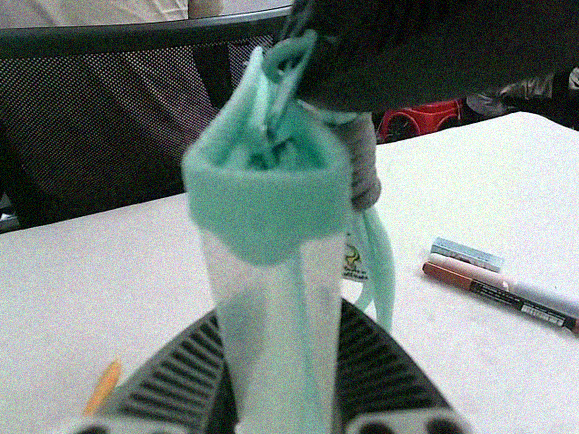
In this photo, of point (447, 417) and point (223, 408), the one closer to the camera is point (447, 417).
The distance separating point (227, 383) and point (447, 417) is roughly 5.9 cm.
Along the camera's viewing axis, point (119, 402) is 10.5 cm out.
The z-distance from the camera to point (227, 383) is 12.0 cm.
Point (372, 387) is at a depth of 10.8 cm.
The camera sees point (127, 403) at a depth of 10.5 cm.
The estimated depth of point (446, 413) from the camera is 9.6 cm.
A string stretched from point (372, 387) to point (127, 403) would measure 6.3 cm.
